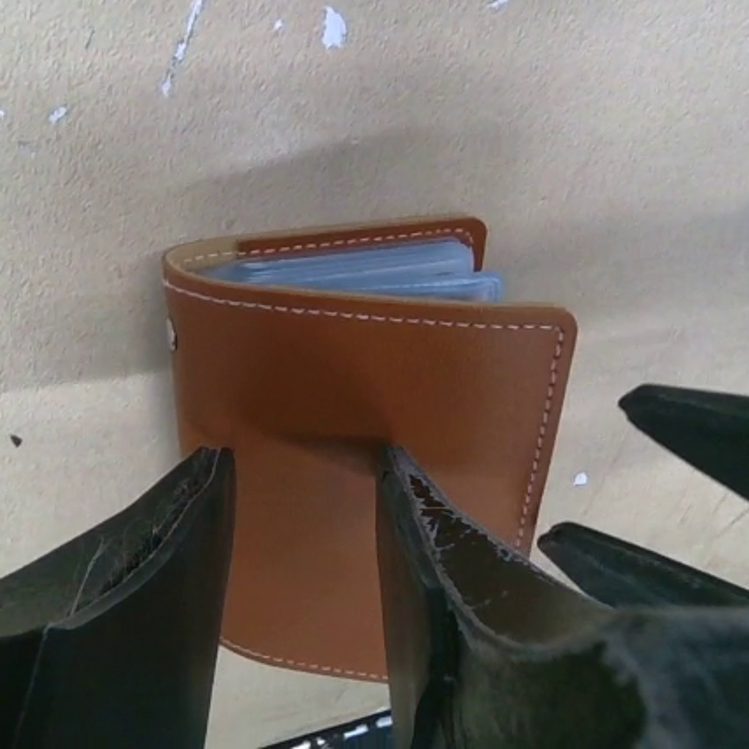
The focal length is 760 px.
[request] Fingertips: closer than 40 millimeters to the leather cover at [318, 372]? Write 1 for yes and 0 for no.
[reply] 1
